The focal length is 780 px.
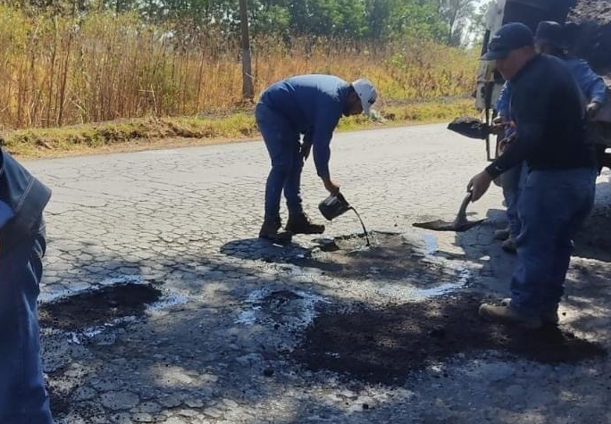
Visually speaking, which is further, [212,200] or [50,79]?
[50,79]

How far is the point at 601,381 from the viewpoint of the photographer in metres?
4.11

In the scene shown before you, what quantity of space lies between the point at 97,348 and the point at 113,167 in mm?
5520

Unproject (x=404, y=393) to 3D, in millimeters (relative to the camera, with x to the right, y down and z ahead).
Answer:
(467, 870, 3753)

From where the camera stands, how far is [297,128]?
6407 millimetres

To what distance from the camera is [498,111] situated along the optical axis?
6.96 meters

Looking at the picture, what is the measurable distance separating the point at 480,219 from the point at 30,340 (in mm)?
6096

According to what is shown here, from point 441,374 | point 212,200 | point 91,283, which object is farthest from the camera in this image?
point 212,200

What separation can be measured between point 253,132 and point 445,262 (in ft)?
26.1

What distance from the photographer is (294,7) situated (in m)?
38.0

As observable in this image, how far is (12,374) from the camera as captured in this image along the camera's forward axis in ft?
6.95

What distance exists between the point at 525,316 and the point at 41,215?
3.32 meters

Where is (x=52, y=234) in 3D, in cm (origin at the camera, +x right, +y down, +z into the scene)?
(-197, 17, 586)

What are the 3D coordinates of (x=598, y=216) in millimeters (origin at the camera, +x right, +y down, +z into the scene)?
(2969, 54, 8277)

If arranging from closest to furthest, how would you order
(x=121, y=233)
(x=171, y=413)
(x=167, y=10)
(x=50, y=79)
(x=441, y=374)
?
(x=171, y=413), (x=441, y=374), (x=121, y=233), (x=50, y=79), (x=167, y=10)

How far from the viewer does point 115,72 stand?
13048 mm

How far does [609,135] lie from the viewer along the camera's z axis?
23.6 ft

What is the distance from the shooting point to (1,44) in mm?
11229

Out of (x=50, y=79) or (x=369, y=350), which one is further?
(x=50, y=79)

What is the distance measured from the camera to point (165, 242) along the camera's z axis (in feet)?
19.5

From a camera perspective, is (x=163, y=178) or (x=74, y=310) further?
(x=163, y=178)

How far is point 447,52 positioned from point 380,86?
17.6ft

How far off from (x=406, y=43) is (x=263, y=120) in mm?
19860
